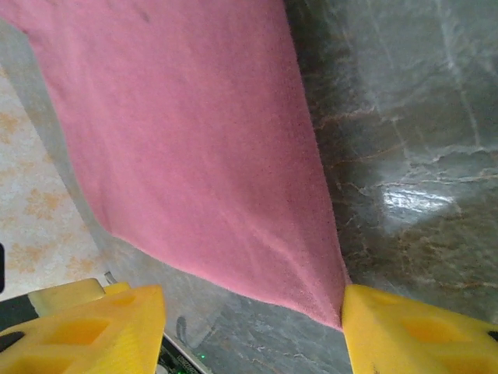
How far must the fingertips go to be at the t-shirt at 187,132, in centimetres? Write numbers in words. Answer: Seven centimetres
